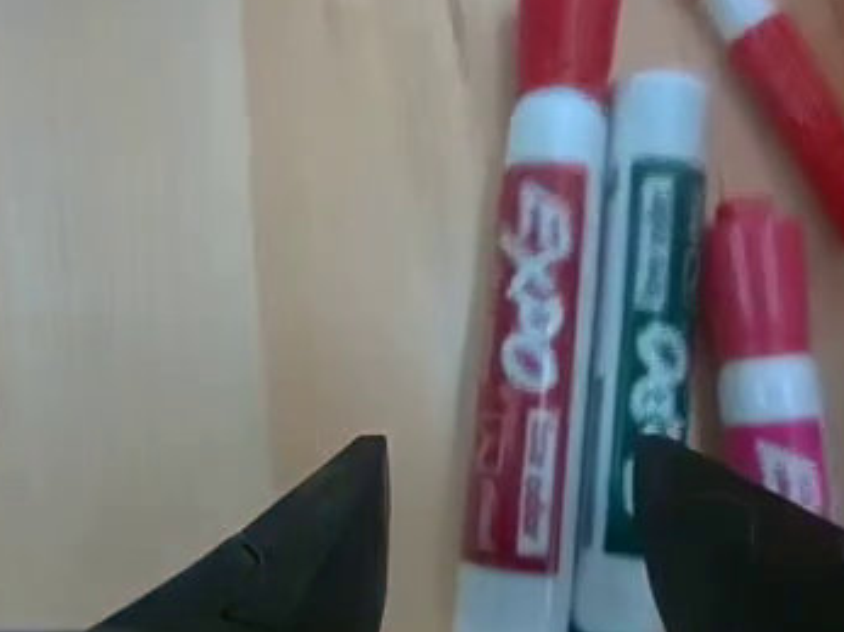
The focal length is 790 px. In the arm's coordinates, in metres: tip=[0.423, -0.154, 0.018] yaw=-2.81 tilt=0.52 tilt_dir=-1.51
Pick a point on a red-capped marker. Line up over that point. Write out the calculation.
Red-capped marker: pixel (526, 458)
Spot straight below the gripper: (490, 455)
Offset right in the image ≈ 0.005 m
Offset up in the image ≈ 0.000 m
Image right, in the arm's axes = (cos(yaw), sin(yaw)) = (cos(-2.81), sin(-2.81)) = (-0.946, -0.326)
Image up, in the arm's axes = (-sin(yaw), cos(yaw)) = (0.326, -0.946)
Move = offset right × image right + offset up × image up = 0.005 × (-0.946, -0.326) + 0.000 × (0.326, -0.946) = (-0.005, -0.002) m
Target = tip + move = (0.423, -0.154) + (-0.005, -0.002) = (0.418, -0.156) m
Length of the move = √((-0.005)² + (-0.002)²) = 0.005 m
Lined up already (within 0.02 m)? 0.005 < 0.02, so yes
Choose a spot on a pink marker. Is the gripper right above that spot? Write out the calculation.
Pink marker: pixel (769, 390)
Spot straight below the gripper: (490, 455)
Offset right in the image ≈ 0.047 m
Offset up in the image ≈ 0.011 m
Image right, in the arm's axes = (cos(yaw), sin(yaw)) = (cos(-2.81), sin(-2.81)) = (-0.946, -0.326)
Image up, in the arm's axes = (-sin(yaw), cos(yaw)) = (0.326, -0.946)
Move = offset right × image right + offset up × image up = 0.047 × (-0.946, -0.326) + 0.011 × (0.326, -0.946) = (-0.041, -0.026) m
Target = tip + move = (0.423, -0.154) + (-0.041, -0.026) = (0.382, -0.180) m
Length of the move = √((-0.041)² + (-0.026)²) = 0.049 m
Lined up (within 0.02 m)? 0.049 ≥ 0.02, so no
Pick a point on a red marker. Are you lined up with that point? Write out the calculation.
Red marker: pixel (769, 54)
Spot straight below the gripper: (490, 455)
Offset right in the image ≈ 0.054 m
Offset up in the image ≈ 0.073 m
Image right, in the arm's axes = (cos(yaw), sin(yaw)) = (cos(-2.81), sin(-2.81)) = (-0.946, -0.326)
Image up, in the arm's axes = (-sin(yaw), cos(yaw)) = (0.326, -0.946)
Move = offset right × image right + offset up × image up = 0.054 × (-0.946, -0.326) + 0.073 × (0.326, -0.946) = (-0.027, -0.087) m
Target = tip + move = (0.423, -0.154) + (-0.027, -0.087) = (0.396, -0.241) m
Length of the move = √((-0.027)² + (-0.087)²) = 0.091 m
Lined up (within 0.02 m)? 0.091 ≥ 0.02, so no
